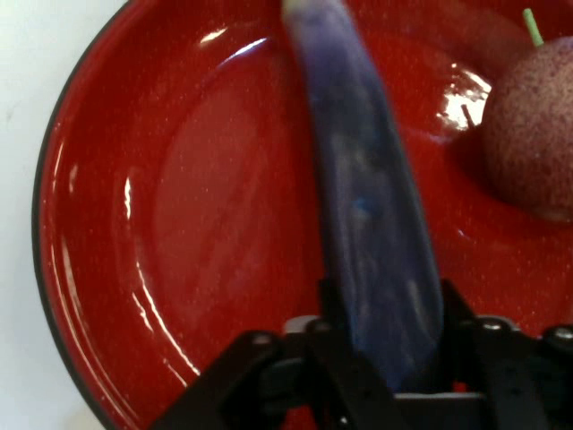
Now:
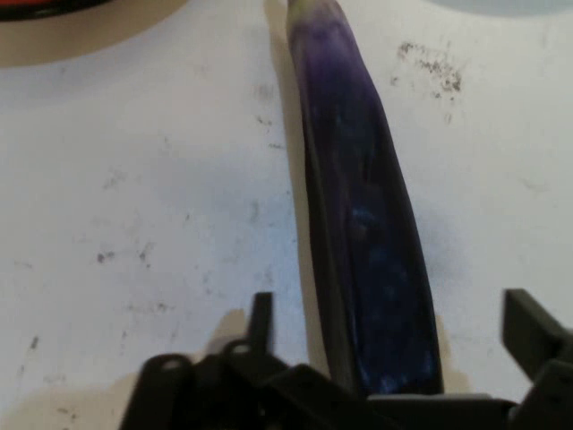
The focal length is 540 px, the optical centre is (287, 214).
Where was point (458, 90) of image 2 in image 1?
out of view
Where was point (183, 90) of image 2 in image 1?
out of view
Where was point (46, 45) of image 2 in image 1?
out of view
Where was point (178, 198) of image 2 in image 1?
out of view
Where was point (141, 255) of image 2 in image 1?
out of view
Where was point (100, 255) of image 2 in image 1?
out of view
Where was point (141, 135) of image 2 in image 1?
out of view
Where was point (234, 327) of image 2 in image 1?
out of view
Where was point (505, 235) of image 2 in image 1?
out of view
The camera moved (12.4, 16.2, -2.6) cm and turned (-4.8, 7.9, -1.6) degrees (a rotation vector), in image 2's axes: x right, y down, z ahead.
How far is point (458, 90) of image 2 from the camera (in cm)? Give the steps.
Same point in image 1: out of view, so can't triangulate
Estimated depth ≈ 25.5 cm
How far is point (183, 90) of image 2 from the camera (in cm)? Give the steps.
Same point in image 1: out of view, so can't triangulate
Estimated depth ≈ 23.9 cm
